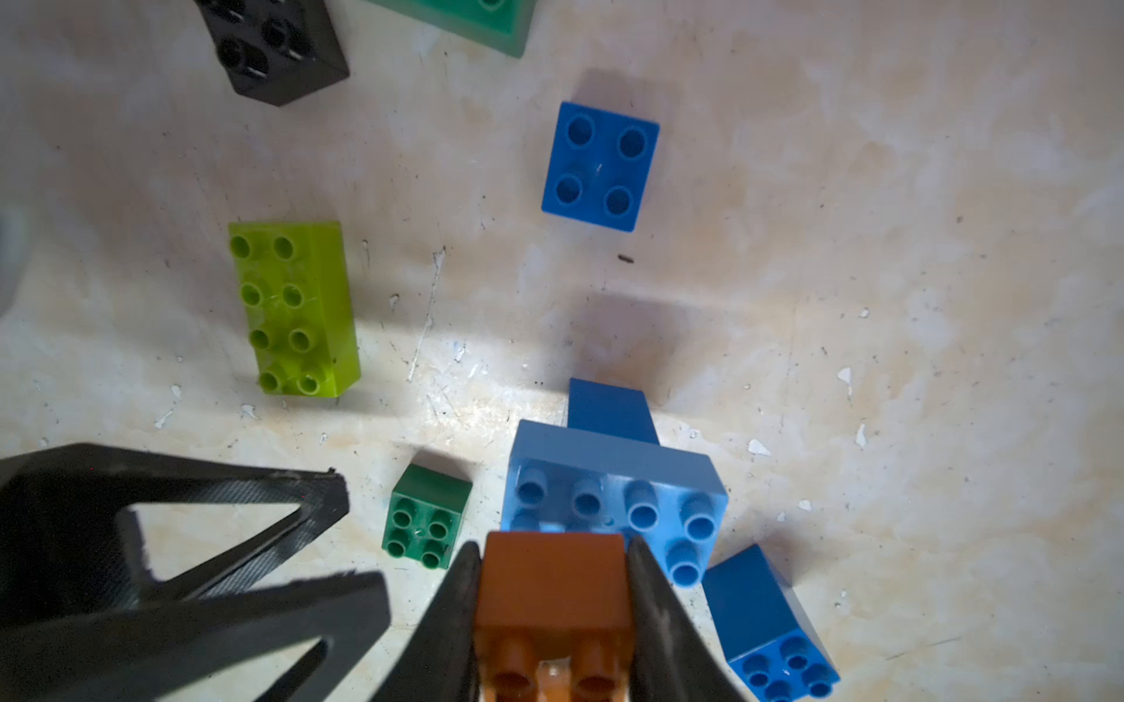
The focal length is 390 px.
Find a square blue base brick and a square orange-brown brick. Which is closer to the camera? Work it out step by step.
Square blue base brick: at (603, 152), depth ≈ 12.5 cm
Square orange-brown brick: at (556, 601), depth ≈ 7.8 cm
Depths: 7.8 < 12.5
Closer to the camera: square orange-brown brick
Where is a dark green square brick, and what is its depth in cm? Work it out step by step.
Position in the image: (431, 495)
Edge pixels: (389, 506), (459, 527)
Size in the image = sqrt((459 - 389)^2 + (527 - 506)^2) = 73 px
Real size ≈ 3.1 cm
Distance = focal length * real size / size in the image = 390 * 3.1 / 73 = 16.6 cm
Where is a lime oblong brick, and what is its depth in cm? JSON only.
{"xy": [290, 267], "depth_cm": 14.3}
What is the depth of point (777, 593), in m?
0.16
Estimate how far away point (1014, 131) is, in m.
0.13
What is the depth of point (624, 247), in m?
0.15
